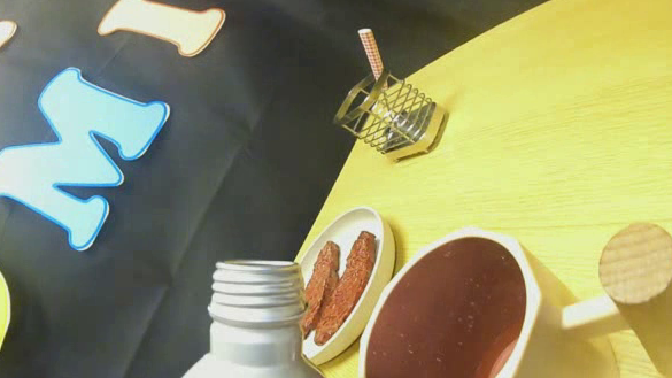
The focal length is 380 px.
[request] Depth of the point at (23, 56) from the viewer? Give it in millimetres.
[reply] 577
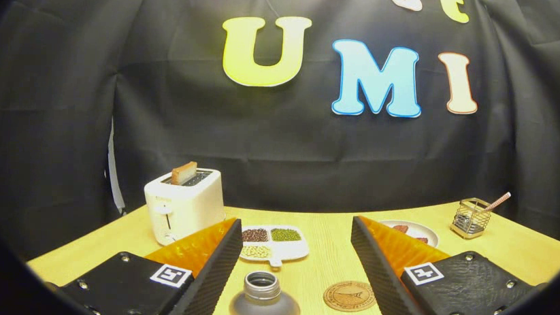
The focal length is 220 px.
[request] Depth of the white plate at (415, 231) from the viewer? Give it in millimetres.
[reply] 476
